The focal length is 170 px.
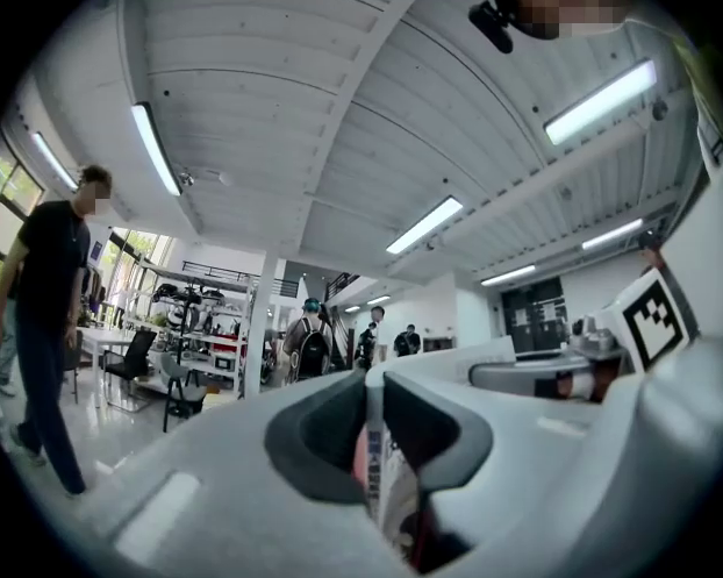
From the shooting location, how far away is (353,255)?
134.78 inches

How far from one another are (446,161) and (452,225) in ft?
3.530

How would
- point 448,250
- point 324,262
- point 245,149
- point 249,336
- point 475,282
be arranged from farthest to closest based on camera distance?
point 475,282, point 324,262, point 448,250, point 249,336, point 245,149

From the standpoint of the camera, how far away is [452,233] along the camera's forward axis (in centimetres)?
226.8

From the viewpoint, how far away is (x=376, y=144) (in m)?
1.298

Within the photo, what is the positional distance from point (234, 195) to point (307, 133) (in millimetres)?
1365

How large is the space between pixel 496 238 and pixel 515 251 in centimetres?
79.6

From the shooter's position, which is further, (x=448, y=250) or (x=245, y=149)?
(x=448, y=250)

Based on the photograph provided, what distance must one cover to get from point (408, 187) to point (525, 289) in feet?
15.035

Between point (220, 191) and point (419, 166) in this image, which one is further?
point (220, 191)

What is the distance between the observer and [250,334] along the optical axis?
240.4 cm

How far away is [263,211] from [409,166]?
1.976 meters

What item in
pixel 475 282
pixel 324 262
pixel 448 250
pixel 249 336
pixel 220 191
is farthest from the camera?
pixel 475 282

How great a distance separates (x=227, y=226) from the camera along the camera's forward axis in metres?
2.443

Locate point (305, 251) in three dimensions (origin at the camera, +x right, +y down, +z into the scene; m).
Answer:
(-1.065, -0.700, 3.196)

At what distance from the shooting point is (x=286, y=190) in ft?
6.010

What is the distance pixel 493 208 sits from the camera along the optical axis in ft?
5.585

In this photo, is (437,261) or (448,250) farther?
(437,261)

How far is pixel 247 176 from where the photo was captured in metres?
1.578

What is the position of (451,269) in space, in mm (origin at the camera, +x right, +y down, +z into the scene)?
(1973, -432, 3570)

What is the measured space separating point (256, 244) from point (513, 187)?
150.99 inches

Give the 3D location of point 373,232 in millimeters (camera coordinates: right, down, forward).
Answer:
(187, -885, 2635)

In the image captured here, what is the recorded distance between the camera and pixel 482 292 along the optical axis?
3851 mm
